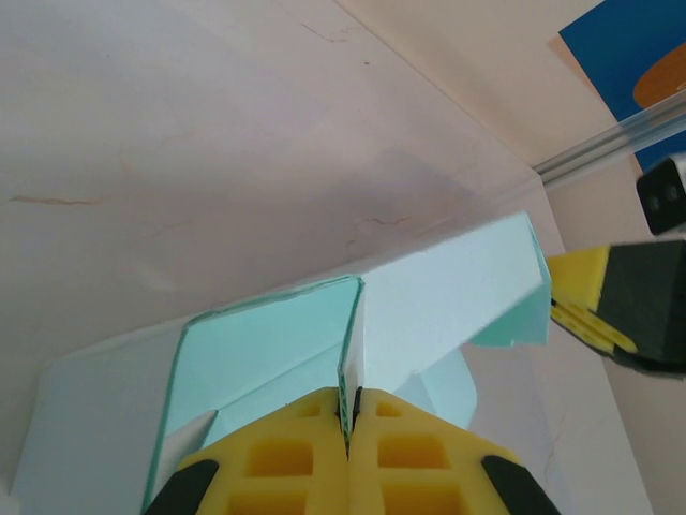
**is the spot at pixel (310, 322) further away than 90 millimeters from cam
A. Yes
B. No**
A

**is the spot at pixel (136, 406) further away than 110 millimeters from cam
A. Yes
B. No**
A

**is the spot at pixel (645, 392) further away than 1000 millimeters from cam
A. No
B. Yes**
A

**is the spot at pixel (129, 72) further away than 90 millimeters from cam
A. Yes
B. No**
A

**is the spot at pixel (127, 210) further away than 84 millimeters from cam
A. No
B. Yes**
B

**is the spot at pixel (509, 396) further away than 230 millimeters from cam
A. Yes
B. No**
A

